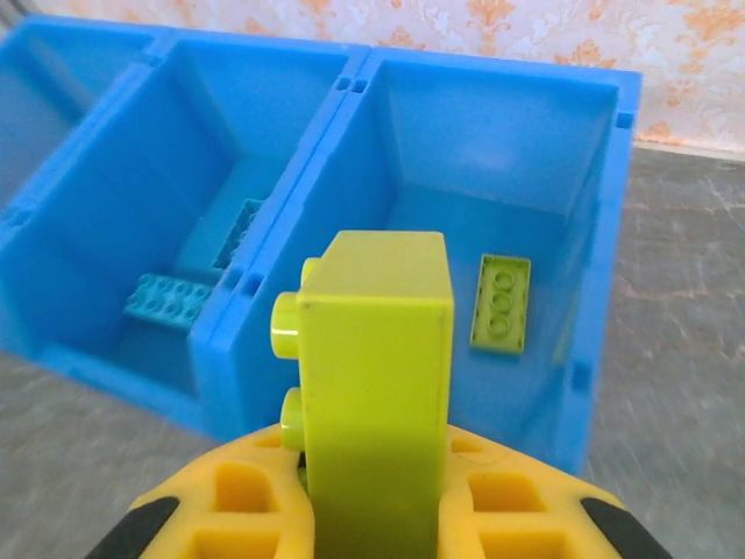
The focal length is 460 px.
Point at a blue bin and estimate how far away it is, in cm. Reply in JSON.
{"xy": [151, 139], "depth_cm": 31.3}
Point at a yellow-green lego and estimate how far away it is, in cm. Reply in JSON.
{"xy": [501, 313], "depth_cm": 28.4}
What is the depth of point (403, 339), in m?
0.058
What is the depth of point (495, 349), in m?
0.277
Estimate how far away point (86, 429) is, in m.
0.305
